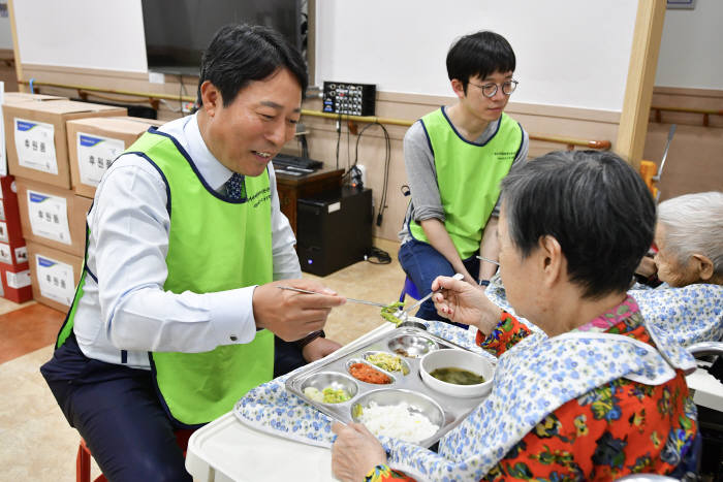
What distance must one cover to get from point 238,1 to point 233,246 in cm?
333

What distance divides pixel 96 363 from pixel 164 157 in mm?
520

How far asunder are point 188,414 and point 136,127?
1539 mm

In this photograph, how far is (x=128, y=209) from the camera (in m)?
1.10

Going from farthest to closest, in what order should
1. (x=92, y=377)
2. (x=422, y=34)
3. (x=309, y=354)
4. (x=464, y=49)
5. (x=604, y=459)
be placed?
(x=422, y=34) > (x=464, y=49) > (x=309, y=354) > (x=92, y=377) > (x=604, y=459)

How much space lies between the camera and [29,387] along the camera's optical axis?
7.66 feet

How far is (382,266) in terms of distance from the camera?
390cm

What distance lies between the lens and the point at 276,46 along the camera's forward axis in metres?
1.17

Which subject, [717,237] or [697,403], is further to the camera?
[717,237]

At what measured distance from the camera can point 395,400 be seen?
115cm

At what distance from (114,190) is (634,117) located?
8.82ft

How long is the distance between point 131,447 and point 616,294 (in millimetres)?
1005

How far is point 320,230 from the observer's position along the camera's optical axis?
11.9 ft

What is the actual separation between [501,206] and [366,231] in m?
3.14

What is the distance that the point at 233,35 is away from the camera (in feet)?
3.82

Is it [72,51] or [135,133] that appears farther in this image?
[72,51]

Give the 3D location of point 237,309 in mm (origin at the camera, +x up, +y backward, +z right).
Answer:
(-134, -1060, -245)

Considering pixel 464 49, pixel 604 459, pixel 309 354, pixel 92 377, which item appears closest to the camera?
pixel 604 459

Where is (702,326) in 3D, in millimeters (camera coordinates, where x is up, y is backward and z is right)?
(-218, -1365, 867)

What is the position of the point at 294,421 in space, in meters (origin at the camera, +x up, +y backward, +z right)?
(-0.34, -1.03, -0.13)

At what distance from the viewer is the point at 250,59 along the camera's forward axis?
3.74 ft

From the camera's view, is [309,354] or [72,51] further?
[72,51]

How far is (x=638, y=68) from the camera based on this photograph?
9.17 feet
